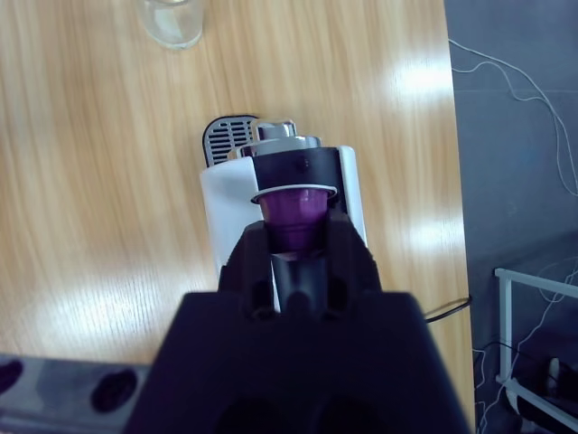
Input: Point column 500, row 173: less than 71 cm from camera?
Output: No.
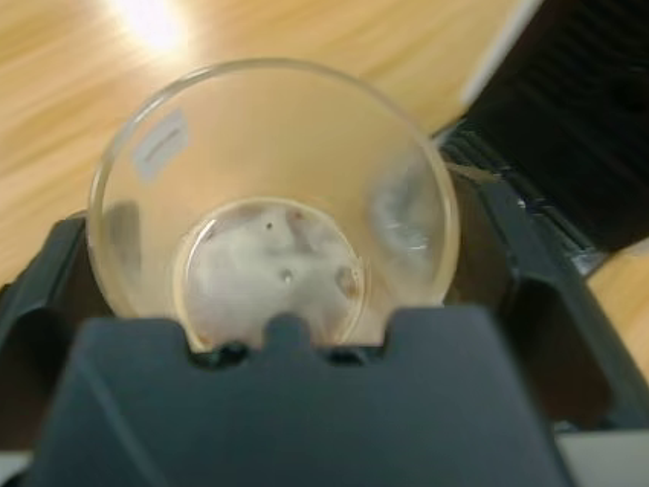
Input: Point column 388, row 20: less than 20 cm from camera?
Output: No.
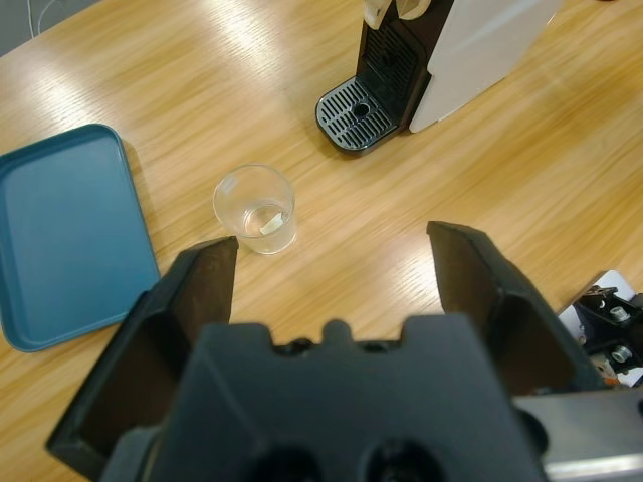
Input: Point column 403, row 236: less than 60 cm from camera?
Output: Yes.
